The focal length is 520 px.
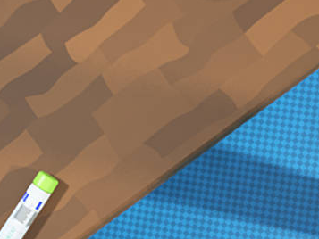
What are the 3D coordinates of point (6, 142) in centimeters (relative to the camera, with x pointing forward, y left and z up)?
(36.3, 10.7, -1.6)

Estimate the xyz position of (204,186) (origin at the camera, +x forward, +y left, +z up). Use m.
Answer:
(1.091, -0.095, -0.143)

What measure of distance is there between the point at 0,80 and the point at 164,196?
76.1cm

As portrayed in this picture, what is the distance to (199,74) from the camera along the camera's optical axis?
0.355 m

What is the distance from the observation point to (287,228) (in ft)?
3.463

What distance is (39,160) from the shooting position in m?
0.358

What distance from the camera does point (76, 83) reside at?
0.364 metres

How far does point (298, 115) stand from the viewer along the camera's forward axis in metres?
1.093

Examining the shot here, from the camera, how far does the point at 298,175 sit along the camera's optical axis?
1.071m

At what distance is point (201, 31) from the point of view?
14.17 inches

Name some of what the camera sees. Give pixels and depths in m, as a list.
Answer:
- marker [15,228]: 0.337 m

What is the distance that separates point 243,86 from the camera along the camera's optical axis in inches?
13.77
